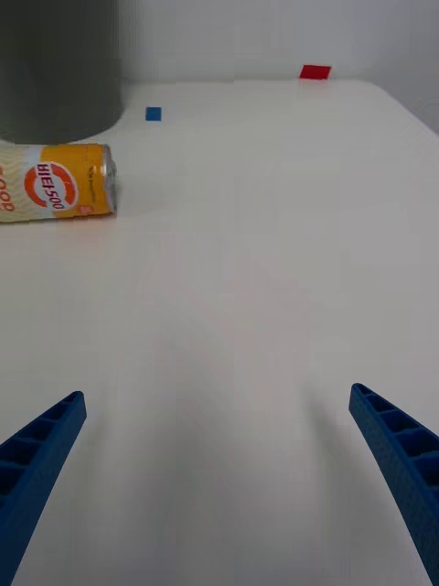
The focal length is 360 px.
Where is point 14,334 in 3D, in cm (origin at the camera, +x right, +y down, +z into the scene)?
(-12.4, 2.5, 21.7)

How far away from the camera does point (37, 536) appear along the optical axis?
5.97 inches

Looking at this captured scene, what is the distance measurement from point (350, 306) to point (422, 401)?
72 millimetres

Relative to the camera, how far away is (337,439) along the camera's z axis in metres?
0.184

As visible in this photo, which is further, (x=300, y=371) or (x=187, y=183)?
(x=187, y=183)

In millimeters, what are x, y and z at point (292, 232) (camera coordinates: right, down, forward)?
(60, -50, 293)

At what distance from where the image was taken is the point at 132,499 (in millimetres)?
162

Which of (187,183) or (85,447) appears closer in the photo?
(85,447)

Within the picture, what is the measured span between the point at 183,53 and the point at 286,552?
1.810 ft

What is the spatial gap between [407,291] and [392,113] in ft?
1.062

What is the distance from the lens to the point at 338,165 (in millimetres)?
368

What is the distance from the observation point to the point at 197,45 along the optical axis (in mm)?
476

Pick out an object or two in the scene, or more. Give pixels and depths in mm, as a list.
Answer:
- can [58,192]: 259 mm
- worktop [273,275]: 259 mm

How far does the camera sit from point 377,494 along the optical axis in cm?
16.8

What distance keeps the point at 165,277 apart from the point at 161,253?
26mm

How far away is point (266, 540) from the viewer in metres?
0.154

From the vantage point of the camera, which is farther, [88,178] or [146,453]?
[88,178]

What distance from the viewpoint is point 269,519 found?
6.26 inches
